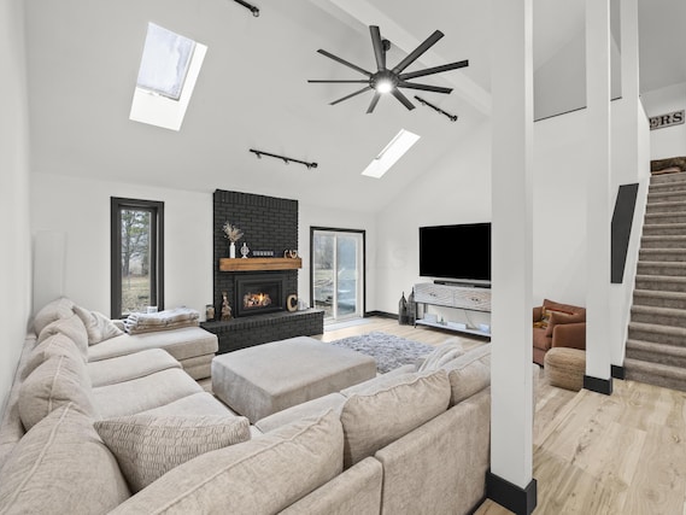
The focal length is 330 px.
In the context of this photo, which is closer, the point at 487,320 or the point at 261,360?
the point at 261,360

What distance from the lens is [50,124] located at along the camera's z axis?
3.18m

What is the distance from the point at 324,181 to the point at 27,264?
3.96 meters

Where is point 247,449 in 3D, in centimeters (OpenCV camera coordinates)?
(-27, 54, 93)

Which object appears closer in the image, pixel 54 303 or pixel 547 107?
pixel 54 303

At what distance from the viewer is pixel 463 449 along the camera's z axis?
1.55 m

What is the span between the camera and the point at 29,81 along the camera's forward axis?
2773mm

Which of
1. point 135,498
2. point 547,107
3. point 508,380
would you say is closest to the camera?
point 135,498

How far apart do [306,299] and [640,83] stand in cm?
716

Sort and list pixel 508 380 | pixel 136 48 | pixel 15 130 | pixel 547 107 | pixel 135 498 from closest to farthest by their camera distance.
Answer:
1. pixel 135 498
2. pixel 508 380
3. pixel 15 130
4. pixel 136 48
5. pixel 547 107

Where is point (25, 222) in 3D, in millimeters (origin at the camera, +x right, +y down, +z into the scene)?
(-2705, -298, 2734)

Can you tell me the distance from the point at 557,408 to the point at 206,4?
14.7ft

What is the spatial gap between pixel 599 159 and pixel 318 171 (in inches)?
140

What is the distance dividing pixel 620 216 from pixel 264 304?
476 centimetres

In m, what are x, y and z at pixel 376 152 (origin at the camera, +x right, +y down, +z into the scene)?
(0.53, -1.69, 5.41)

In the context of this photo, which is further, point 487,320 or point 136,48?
point 487,320

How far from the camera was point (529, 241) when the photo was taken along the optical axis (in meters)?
1.64

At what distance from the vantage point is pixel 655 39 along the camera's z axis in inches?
201

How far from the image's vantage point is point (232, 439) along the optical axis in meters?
1.05

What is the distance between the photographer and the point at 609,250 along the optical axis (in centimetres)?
303

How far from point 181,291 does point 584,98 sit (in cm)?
646

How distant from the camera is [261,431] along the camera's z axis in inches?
69.1

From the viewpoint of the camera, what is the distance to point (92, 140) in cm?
346
